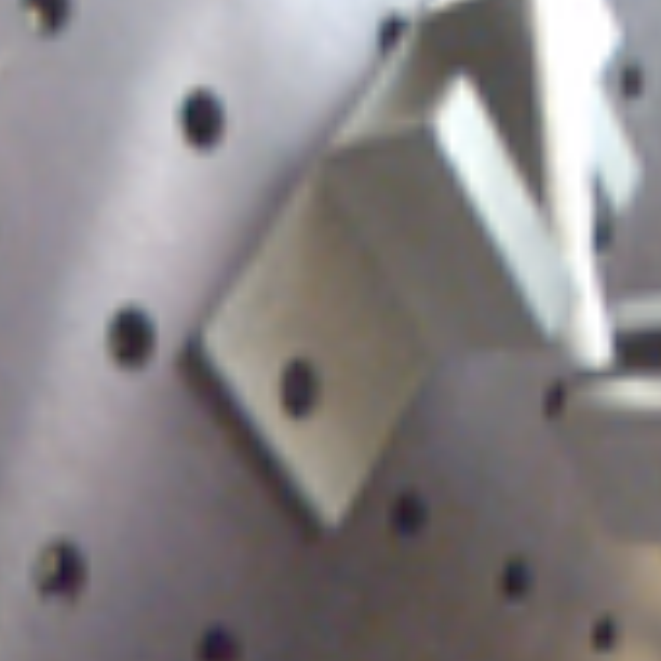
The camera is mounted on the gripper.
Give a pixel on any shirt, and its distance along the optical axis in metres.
This photo doesn't show any shirt.
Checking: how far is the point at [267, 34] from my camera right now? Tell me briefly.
Somewhere near 0.144 meters.
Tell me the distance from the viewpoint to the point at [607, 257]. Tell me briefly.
0.182 meters.
